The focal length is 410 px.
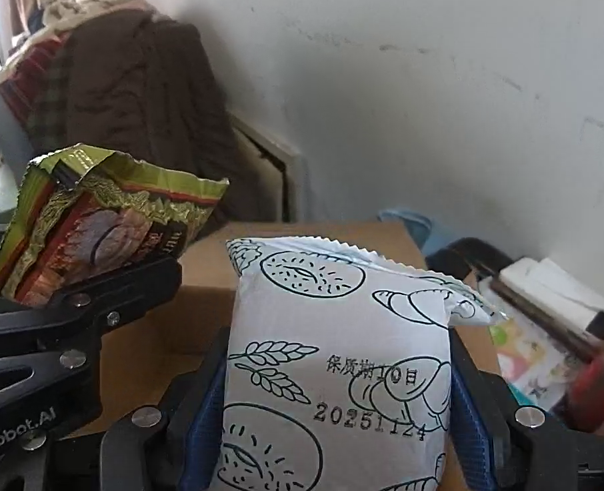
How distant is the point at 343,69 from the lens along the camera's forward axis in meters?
0.62

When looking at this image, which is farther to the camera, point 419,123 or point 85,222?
point 419,123

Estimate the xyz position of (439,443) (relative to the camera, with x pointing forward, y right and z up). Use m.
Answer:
(0.079, 0.029, -0.044)

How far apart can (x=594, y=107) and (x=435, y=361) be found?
360 millimetres

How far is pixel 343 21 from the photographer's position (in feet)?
1.86

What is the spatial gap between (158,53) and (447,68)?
536 mm

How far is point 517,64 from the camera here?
35.9cm

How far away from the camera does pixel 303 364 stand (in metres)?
0.09

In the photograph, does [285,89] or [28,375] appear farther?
[285,89]

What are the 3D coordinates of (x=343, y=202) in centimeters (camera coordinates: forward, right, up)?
(77.7, 7.8, 8.2)

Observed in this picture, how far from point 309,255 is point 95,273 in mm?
72

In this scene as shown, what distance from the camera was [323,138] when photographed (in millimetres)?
748

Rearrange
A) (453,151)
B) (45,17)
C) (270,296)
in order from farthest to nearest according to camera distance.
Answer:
(45,17), (453,151), (270,296)

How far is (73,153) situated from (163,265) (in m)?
0.06

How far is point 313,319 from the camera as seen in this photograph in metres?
0.10

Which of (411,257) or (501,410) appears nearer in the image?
(501,410)

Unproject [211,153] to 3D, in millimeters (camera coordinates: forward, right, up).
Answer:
(805, -186, 185)

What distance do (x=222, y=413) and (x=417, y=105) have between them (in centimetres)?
51.3

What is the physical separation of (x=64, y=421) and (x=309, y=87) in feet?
2.40

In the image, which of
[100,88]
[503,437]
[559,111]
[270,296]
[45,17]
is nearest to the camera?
[503,437]

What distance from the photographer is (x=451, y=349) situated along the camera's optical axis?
0.321ft

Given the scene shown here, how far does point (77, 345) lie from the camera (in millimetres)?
98

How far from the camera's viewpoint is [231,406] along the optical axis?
0.279 ft
